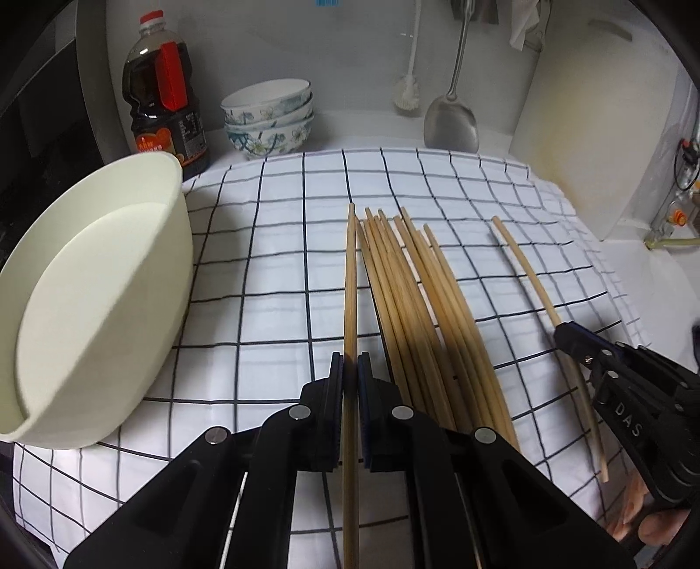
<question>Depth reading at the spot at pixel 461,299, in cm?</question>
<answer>19 centimetres</answer>
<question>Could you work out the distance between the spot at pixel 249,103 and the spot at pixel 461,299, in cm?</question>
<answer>33 centimetres</answer>
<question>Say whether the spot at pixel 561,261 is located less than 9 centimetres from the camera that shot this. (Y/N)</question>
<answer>N</answer>
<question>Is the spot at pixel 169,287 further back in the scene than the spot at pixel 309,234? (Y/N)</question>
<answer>N</answer>
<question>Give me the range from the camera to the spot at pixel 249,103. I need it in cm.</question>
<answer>26 centimetres</answer>
